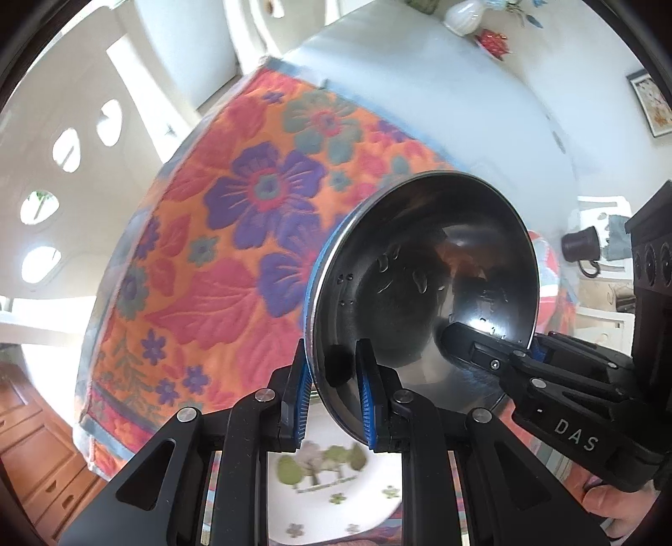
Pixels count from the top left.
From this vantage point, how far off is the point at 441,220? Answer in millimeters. 112 millimetres
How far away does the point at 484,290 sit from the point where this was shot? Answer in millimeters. 119 millimetres
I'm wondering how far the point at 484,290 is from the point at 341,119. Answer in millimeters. 234 millimetres
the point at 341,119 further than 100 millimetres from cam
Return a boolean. True
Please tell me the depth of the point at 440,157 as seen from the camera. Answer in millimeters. 285 millimetres
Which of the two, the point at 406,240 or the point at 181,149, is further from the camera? The point at 181,149
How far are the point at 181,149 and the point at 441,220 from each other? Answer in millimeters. 245 millimetres
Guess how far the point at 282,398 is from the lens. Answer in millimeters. 75 millimetres
